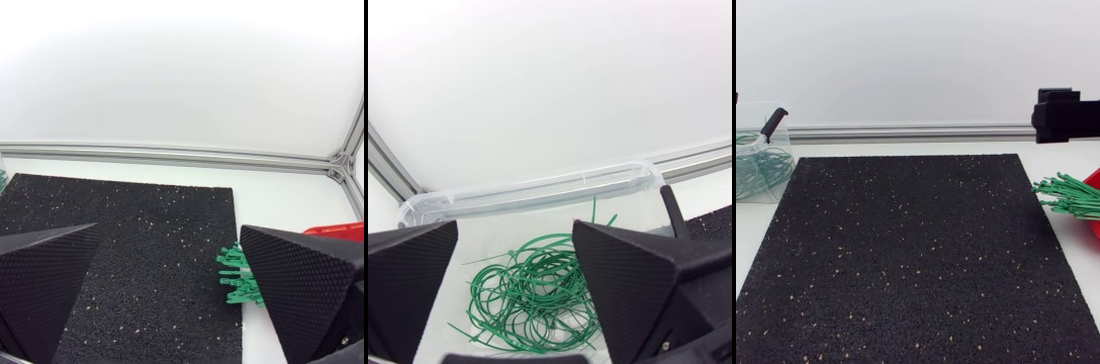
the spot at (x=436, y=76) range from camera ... 249 mm.
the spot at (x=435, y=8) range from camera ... 181 mm.
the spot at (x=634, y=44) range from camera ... 239 mm.
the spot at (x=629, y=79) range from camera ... 276 mm.
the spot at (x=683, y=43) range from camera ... 232 mm.
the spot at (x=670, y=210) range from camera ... 164 mm.
